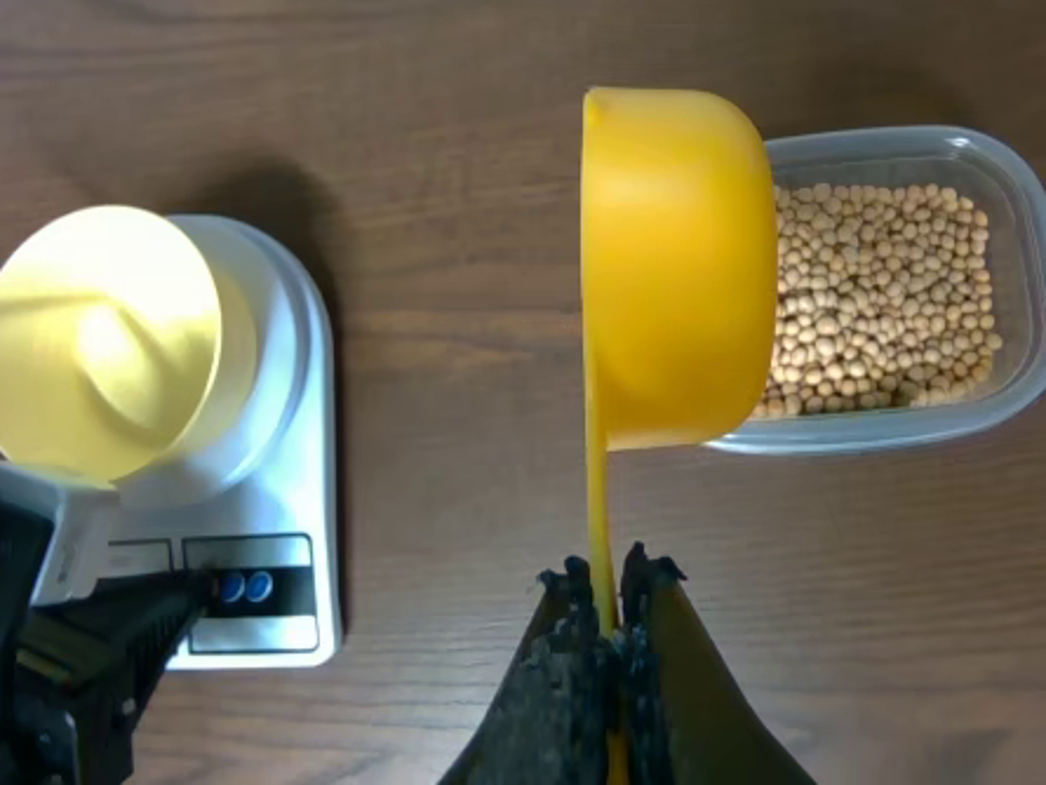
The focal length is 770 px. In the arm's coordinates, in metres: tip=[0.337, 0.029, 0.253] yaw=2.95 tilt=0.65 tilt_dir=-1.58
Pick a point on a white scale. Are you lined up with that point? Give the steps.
White scale: at (229, 511)
Where the gripper would land if it went straight down: (672, 552)
Gap right in the picture: about -0.206 m
Gap up in the picture: about 0.018 m
Picture right, in the arm's axes = (cos(yaw), sin(yaw)) = (cos(2.95), sin(2.95)) = (-0.982, 0.190)
Picture up, in the arm's axes = (-sin(yaw), cos(yaw)) = (-0.190, -0.982)
Move = gap right * picture right + gap up * picture up = -0.206 * (-0.982, 0.190) + 0.018 * (-0.190, -0.982) = (0.199, -0.057) m
Target = tip + move = (0.337, 0.029) + (0.199, -0.057) = (0.536, -0.028) m
Length of the move = sqrt(0.199^2 + (-0.057)^2) = 0.207 m
Lined up (within 0.02 m)? 0.207 >= 0.02, so no
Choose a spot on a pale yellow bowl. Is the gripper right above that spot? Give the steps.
Pale yellow bowl: at (114, 346)
Where the gripper would land if it went straight down: (672, 552)
Gap right in the picture: about -0.261 m
Gap up in the picture: about 0.094 m
Picture right, in the arm's axes = (cos(yaw), sin(yaw)) = (cos(2.95), sin(2.95)) = (-0.982, 0.190)
Picture up, in the arm's axes = (-sin(yaw), cos(yaw)) = (-0.190, -0.982)
Move = gap right * picture right + gap up * picture up = -0.261 * (-0.982, 0.190) + 0.094 * (-0.190, -0.982) = (0.238, -0.142) m
Target = tip + move = (0.337, 0.029) + (0.238, -0.142) = (0.575, -0.113) m
Length of the move = sqrt(0.238^2 + (-0.142)^2) = 0.277 m
Lined up (within 0.02 m)? 0.277 >= 0.02, so no
